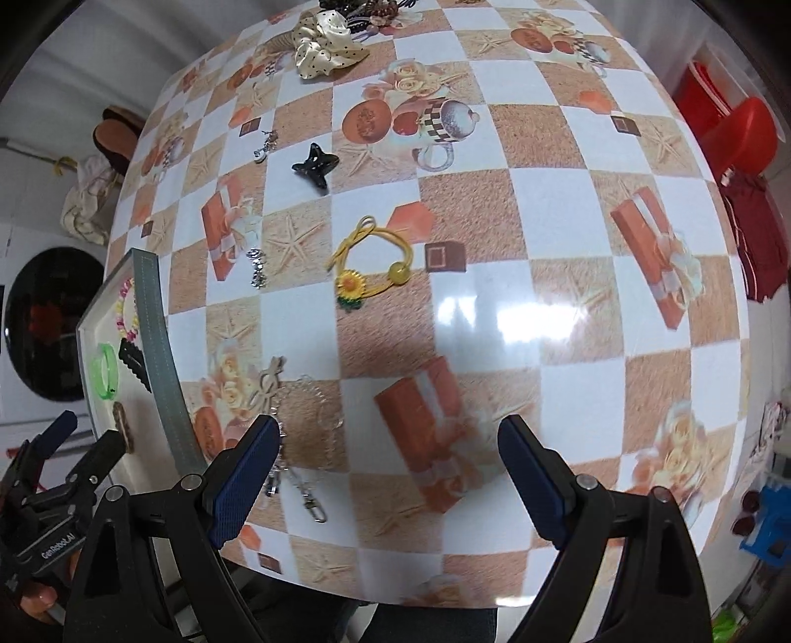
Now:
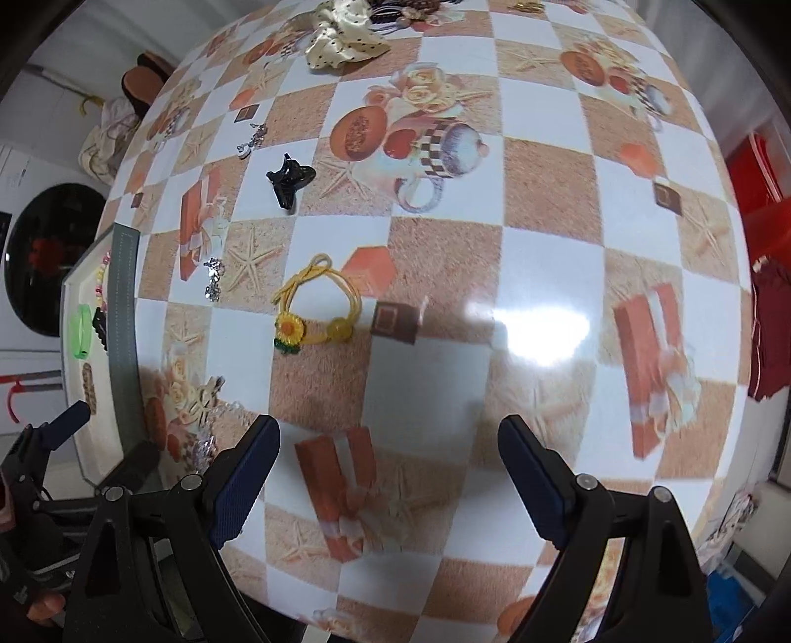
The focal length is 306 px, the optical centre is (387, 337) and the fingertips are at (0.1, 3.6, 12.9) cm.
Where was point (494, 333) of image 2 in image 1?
[527, 248]
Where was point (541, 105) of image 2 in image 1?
[508, 76]
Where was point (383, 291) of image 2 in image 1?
[428, 235]
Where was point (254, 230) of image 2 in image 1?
[291, 216]
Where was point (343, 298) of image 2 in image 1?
[395, 248]
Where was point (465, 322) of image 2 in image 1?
[503, 245]
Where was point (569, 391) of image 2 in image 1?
[599, 283]
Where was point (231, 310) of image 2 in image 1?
[281, 290]
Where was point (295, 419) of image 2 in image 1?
[372, 371]
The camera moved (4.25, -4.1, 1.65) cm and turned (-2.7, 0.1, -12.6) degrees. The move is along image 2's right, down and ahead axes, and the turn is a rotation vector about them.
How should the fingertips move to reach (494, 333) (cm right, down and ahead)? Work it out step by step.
In image 1: (527, 248)
Lens distortion: too large to triangulate
Estimated depth: about 15.2 cm
Right of the camera: about 5.5 cm
Down from the camera: about -0.2 cm
Offset = (right, down, depth) - fingertips = (5.5, -0.2, 15.2) - (0.1, 3.6, 12.9) = (5.4, -3.8, 2.3) cm
If I closed now, would that point be between the fingertips? no
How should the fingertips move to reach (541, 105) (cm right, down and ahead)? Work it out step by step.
In image 1: (508, 76)
Lens distortion: too large to triangulate
Estimated depth: about 14.4 cm
Right of the camera: about 10.6 cm
Down from the camera: about -16.0 cm
Offset = (right, down, depth) - fingertips = (10.6, -16.0, 14.4) - (0.1, 3.6, 12.9) = (10.5, -19.6, 1.5) cm
If I closed now, would that point be between the fingertips? no
